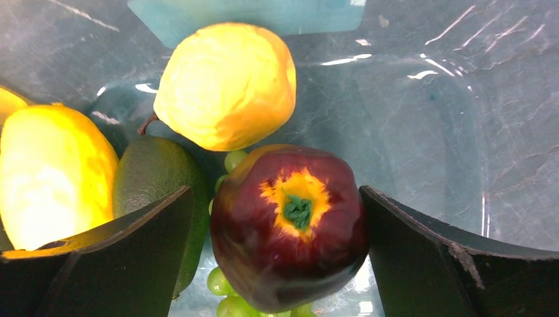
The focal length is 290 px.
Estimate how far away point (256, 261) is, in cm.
10.0
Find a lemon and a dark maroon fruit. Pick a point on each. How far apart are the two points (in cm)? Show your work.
Lemon: at (227, 86), depth: about 14.1 cm
Dark maroon fruit: at (290, 224), depth: about 10.0 cm
Offset in the image plane: about 6.6 cm
Depth offset = 14.1 - 10.0 = 4.1 cm
Distance = sqrt(offset in the image plane^2 + depth offset^2) = sqrt(6.6^2 + 4.1^2) = 7.8 cm
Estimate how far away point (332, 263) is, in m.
0.10
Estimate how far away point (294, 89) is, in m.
0.16
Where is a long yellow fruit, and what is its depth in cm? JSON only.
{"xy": [56, 172], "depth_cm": 15.9}
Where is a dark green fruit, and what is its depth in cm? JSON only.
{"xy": [155, 178], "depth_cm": 16.1}
